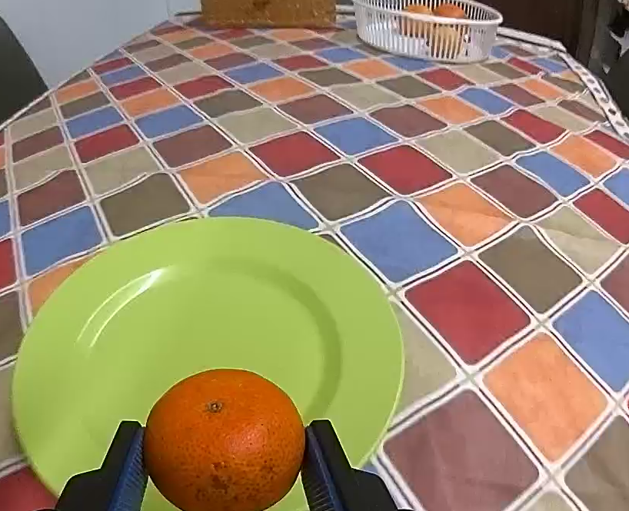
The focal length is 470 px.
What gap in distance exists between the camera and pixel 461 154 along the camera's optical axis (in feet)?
1.495

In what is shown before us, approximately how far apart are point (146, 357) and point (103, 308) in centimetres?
4.8

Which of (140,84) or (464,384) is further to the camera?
(140,84)

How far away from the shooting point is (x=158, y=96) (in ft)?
1.876

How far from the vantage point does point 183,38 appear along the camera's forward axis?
2.634ft

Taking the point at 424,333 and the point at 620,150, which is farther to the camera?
the point at 620,150

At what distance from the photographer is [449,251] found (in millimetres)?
341

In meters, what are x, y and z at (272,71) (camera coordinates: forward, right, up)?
(0.629, -0.050, 0.259)

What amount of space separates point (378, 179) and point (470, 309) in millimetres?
158

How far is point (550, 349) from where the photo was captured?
0.276 meters

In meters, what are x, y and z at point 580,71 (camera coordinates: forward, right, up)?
(0.717, 0.493, 0.336)

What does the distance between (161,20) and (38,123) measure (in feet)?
4.801

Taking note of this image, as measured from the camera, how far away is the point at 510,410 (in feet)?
0.797

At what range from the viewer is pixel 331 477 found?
0.298 feet

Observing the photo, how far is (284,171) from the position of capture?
419 millimetres

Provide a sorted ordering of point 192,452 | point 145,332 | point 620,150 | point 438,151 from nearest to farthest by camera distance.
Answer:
point 192,452 < point 145,332 < point 438,151 < point 620,150

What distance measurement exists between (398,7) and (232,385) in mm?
903

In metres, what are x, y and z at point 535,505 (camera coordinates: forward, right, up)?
(0.200, 0.120, -0.121)

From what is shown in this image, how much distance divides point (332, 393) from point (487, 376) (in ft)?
0.317

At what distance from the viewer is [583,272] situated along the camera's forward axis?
332 mm

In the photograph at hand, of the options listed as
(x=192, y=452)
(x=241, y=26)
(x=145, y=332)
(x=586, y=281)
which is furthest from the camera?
(x=241, y=26)

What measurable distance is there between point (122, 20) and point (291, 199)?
1.519m

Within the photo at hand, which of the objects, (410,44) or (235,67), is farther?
(410,44)
